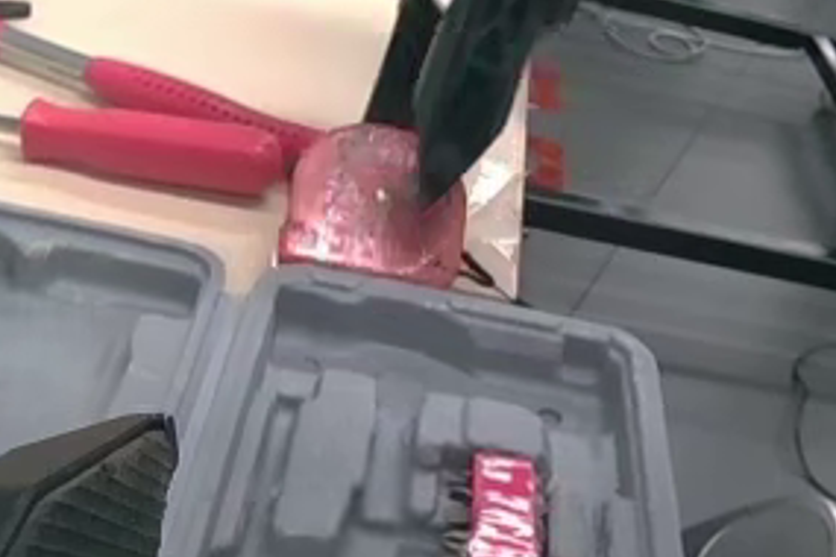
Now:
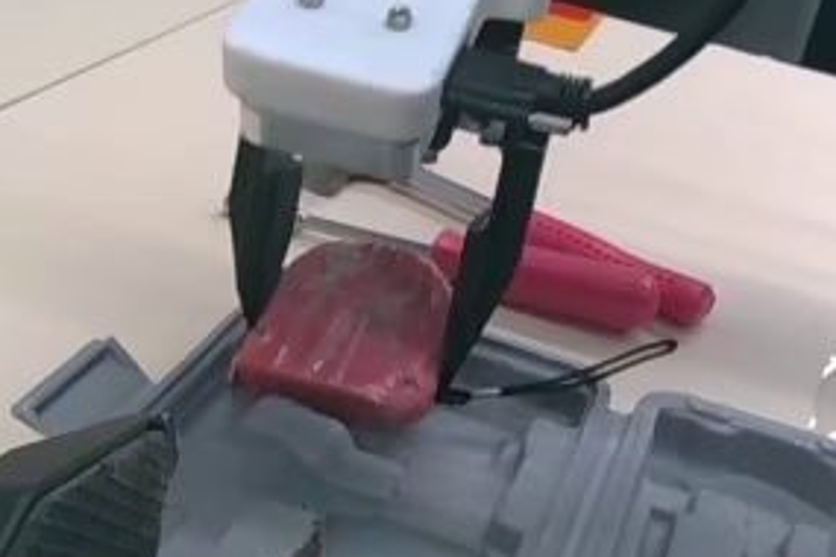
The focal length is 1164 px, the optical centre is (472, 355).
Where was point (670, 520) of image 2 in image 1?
[294, 408]
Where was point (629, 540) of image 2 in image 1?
[248, 439]
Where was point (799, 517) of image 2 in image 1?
[432, 383]
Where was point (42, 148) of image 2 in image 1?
out of view
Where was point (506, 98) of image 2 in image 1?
moved
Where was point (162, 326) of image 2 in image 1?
out of view
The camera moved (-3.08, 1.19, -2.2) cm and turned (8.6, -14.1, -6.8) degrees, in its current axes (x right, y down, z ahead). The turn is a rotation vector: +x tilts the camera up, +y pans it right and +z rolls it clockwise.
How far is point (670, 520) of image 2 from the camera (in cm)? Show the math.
Match in image 1: (294, 408)
Lens distortion: small
Corrected for the turn = (294, 408) rotated by (-8.6, 14.1, 6.8) degrees = (566, 580)
Shift in x = 566 - 670 = -104 px
Pixels from centre = 566 - 472 = 94 px
Depth = (focal length * move right - pixels from centre * move ahead) / shift = (1164 * (-3.08) - 94 * (-2.2)) / (-104) = (-3585.12 - (-206.8)) / (-104) = -3378.32 / (-104) = 32.5 cm
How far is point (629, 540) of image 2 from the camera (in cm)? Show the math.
Match in image 1: (248, 439)
Lens distortion: small
Corrected for the turn = (248, 439) rotated by (-8.6, 14.1, 6.8) degrees = (517, 605)
Shift in x = 517 - 629 = -112 px
Pixels from centre = 517 - 472 = 45 px
Depth = (focal length * move right - pixels from centre * move ahead) / shift = (1164 * (-3.08) - 45 * (-2.2)) / (-112) = (-3585.12 - (-99)) / (-112) = -3486.12 / (-112) = 31.1 cm
